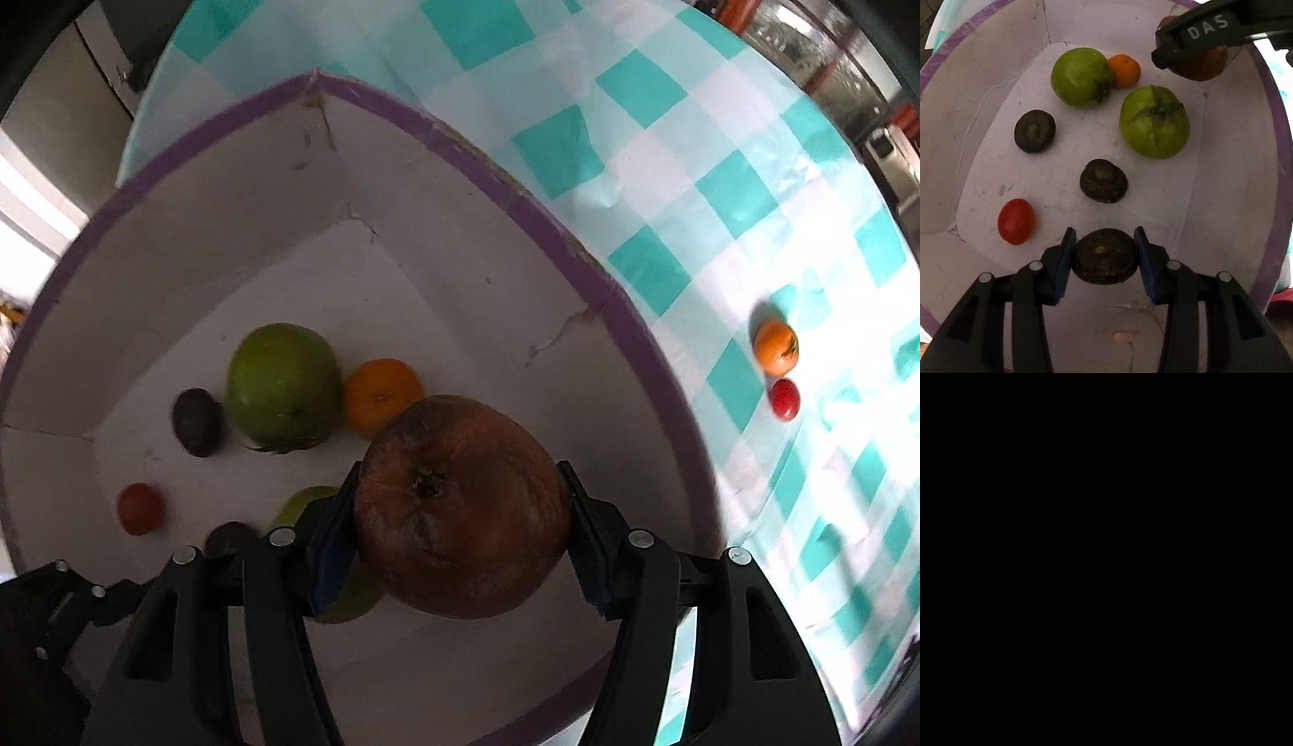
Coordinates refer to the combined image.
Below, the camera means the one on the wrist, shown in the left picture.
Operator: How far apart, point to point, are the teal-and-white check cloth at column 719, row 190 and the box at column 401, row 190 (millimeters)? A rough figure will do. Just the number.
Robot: 243
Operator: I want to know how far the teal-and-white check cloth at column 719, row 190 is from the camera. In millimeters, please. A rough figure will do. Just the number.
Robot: 193
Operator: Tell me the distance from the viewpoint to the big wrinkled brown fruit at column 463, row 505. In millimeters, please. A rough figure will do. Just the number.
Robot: 74
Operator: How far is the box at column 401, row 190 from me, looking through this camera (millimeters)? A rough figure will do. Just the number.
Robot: 140
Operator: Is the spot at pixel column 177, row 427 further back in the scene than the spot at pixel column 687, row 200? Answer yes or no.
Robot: no
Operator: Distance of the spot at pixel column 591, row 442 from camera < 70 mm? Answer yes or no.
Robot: no
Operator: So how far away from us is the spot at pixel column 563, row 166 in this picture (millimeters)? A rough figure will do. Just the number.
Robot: 210
